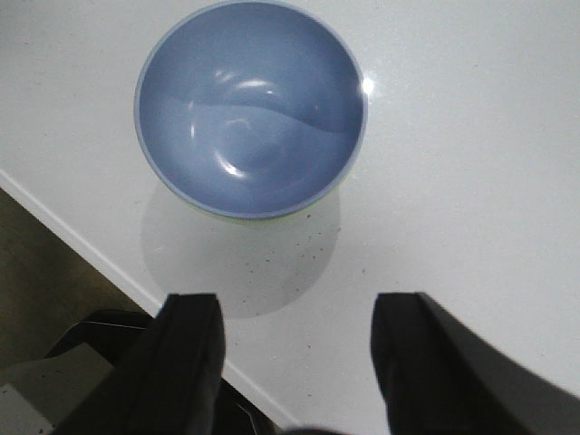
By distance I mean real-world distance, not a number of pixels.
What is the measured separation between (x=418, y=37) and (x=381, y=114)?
0.247 ft

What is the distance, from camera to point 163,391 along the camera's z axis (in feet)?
0.26

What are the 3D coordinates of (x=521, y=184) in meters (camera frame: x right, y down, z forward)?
(0.169, -0.016, 0.324)

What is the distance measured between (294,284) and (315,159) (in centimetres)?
8.6

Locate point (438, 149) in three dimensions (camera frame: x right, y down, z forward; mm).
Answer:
(112, -43, 333)

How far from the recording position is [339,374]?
0.29 metres

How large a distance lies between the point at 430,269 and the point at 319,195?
10.9 centimetres

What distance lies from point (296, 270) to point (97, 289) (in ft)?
3.18

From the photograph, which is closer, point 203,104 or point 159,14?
point 203,104

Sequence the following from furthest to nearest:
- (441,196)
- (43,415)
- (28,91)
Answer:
(43,415) → (28,91) → (441,196)

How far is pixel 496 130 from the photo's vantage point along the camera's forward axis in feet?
1.10

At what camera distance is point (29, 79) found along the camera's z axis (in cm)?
35.7

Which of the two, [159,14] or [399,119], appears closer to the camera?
[399,119]

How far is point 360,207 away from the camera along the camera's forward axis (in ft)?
1.06

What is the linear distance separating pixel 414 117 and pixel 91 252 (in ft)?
0.84

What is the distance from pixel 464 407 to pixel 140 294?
10.61 inches

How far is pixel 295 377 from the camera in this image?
0.956ft

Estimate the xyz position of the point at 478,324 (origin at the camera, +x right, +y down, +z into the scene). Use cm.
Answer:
(12.6, 7.8, 29.8)

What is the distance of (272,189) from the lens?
30.5cm

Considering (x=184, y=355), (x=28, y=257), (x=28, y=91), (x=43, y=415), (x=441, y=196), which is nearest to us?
(x=184, y=355)

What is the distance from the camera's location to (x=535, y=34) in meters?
0.36

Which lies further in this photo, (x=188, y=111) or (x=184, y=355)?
(x=188, y=111)

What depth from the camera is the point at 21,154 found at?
0.34m
